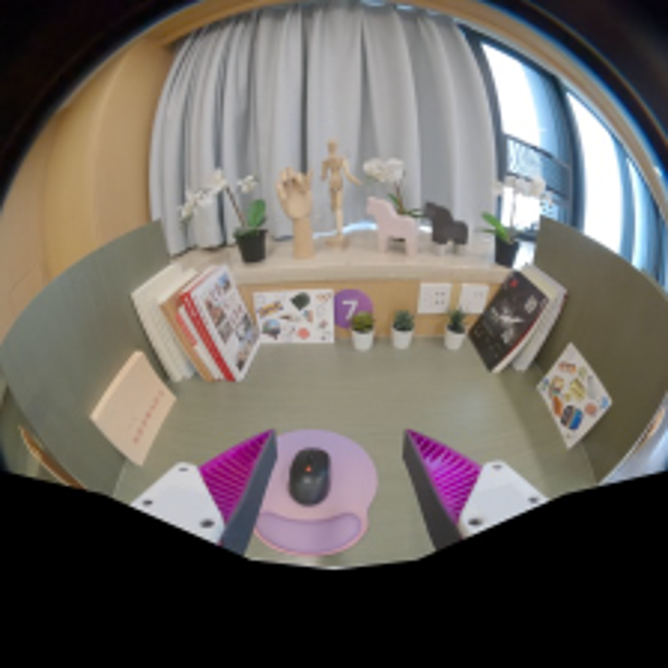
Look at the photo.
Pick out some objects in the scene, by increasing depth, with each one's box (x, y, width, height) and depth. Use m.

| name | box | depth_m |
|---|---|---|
| purple mouse pad | [256, 429, 123, 126] | 0.309 |
| black computer mouse | [289, 447, 42, 60] | 0.358 |
| book | [89, 352, 87, 113] | 0.418 |
| book | [513, 265, 54, 105] | 0.442 |
| book | [131, 265, 57, 117] | 0.473 |
| book | [158, 268, 57, 114] | 0.490 |
| book | [468, 271, 81, 102] | 0.562 |
| wooden hand model | [274, 167, 42, 92] | 0.573 |
| book | [188, 265, 71, 117] | 0.582 |
| white potted orchid | [483, 176, 69, 92] | 0.584 |
| white potted orchid | [364, 158, 59, 60] | 0.623 |
| black horse figurine | [423, 203, 45, 42] | 0.634 |
| small potted plant | [444, 307, 21, 42] | 0.635 |
| wooden mannequin figure | [322, 140, 39, 108] | 0.637 |
| pink horse figurine | [367, 197, 51, 59] | 0.638 |
| small potted plant | [352, 310, 21, 42] | 0.662 |
| small potted plant | [391, 310, 24, 39] | 0.667 |
| sticker sheet | [253, 289, 81, 54] | 0.689 |

